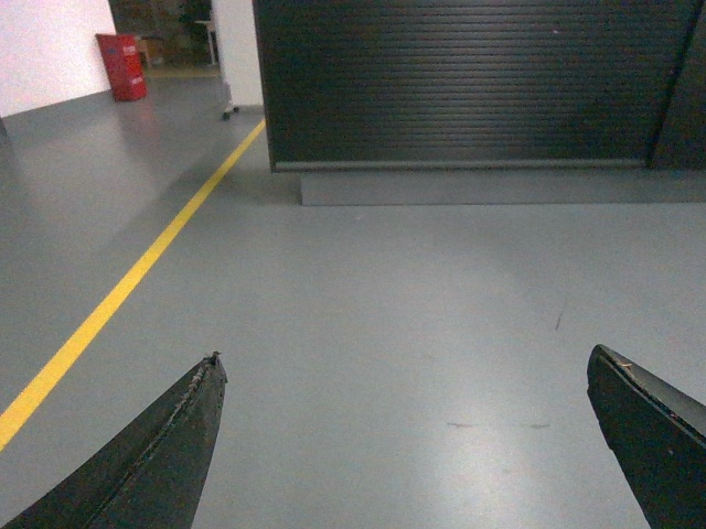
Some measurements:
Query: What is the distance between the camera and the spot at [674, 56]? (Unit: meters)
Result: approximately 1.363 m
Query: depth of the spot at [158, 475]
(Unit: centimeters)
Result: approximately 7.4 cm
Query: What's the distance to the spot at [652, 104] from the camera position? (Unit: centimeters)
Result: approximately 144.0 cm
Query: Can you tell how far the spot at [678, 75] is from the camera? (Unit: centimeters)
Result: approximately 138.7 cm
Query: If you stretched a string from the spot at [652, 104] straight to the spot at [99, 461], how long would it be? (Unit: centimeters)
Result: approximately 178.5 cm
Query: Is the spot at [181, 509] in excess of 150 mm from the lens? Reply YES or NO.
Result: NO
